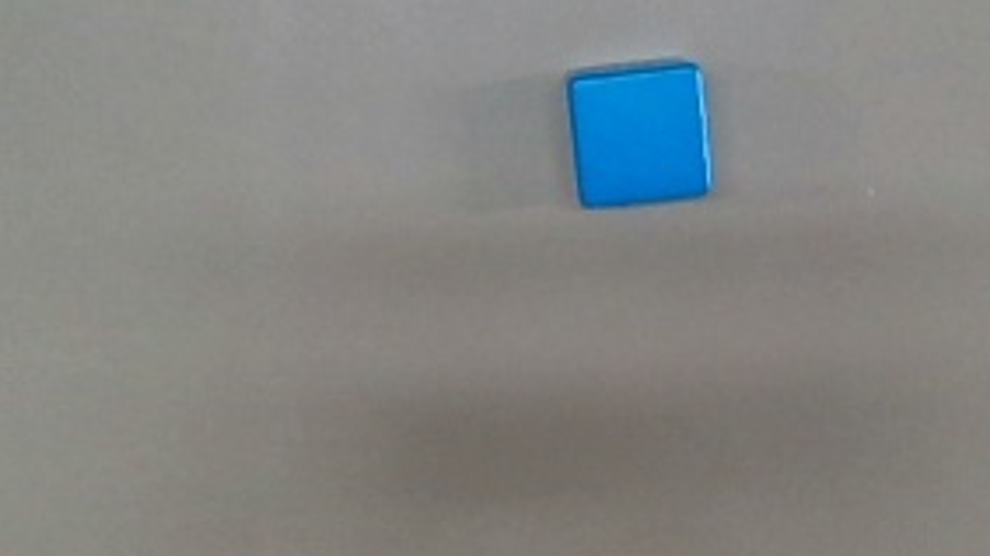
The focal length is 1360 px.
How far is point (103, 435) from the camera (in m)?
0.567
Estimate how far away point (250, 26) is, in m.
0.543
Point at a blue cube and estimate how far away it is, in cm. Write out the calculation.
Pixel: (638, 113)
Edge pixels: (633, 63), (647, 199)
Apparent span = sqrt((647 - 633)^2 + (199 - 63)^2) = 137 px
Actual span ≈ 5.1 cm
Distance from the camera = focal length * actual span / apparent span = 1360 * 5.1 / 137 = 50.6 cm
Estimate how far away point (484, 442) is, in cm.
56.8
